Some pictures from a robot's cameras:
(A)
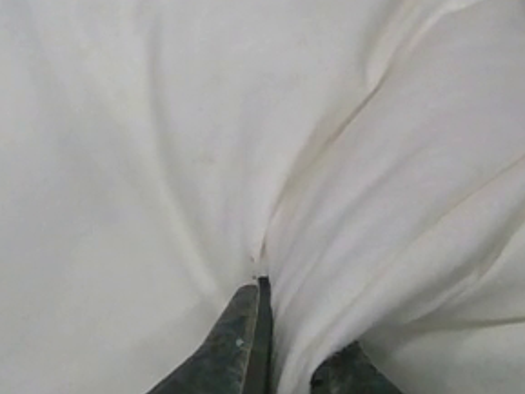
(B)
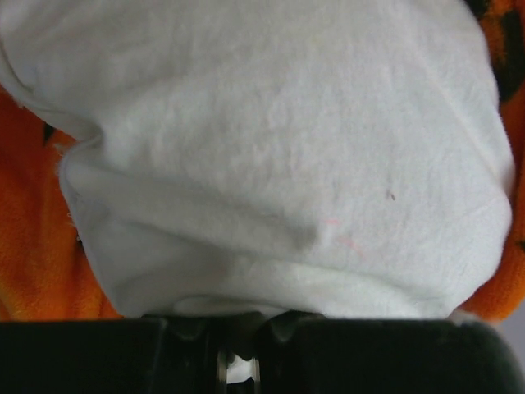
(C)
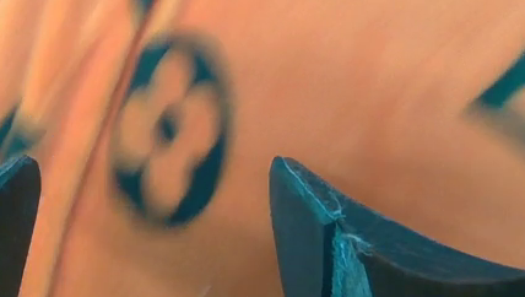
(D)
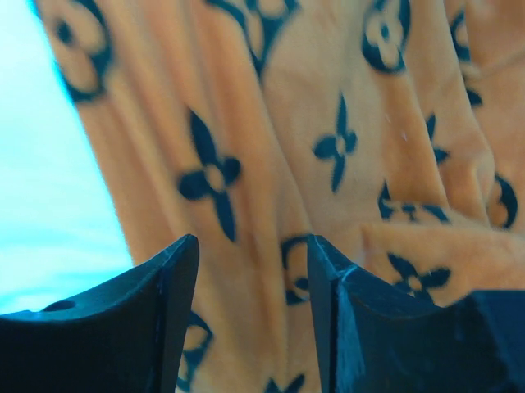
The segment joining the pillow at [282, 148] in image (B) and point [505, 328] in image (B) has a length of 85.4 cm.
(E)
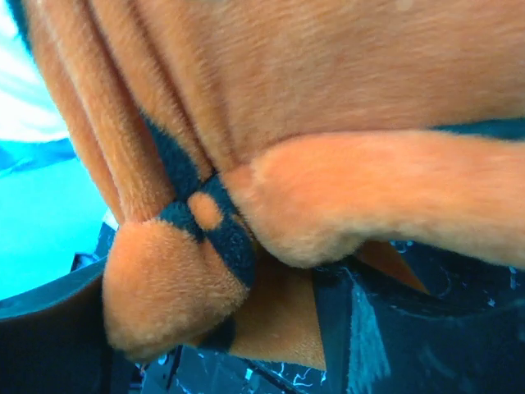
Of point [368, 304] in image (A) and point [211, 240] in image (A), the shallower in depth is point [368, 304] in image (A).
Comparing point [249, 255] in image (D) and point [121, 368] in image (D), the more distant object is point [249, 255] in image (D).
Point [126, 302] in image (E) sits 8.6 cm from the camera.
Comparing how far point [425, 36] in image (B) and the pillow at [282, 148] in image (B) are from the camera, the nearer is the pillow at [282, 148] in image (B).
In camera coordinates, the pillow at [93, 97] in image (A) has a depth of 19.6 cm.
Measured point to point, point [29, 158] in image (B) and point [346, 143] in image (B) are 12.2 cm apart.
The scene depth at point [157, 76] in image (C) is 18.1 cm.
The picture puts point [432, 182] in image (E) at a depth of 7.0 cm.
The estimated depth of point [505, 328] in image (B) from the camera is 73.0 cm.
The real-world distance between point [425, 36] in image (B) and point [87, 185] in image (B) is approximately 10.3 cm.
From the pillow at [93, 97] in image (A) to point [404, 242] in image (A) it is 9.4 cm.
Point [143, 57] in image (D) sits 15.8 cm from the camera.
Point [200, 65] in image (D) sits 16.6 cm from the camera.
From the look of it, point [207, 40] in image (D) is 16.6 cm from the camera.
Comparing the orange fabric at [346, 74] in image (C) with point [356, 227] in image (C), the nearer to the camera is point [356, 227] in image (C).
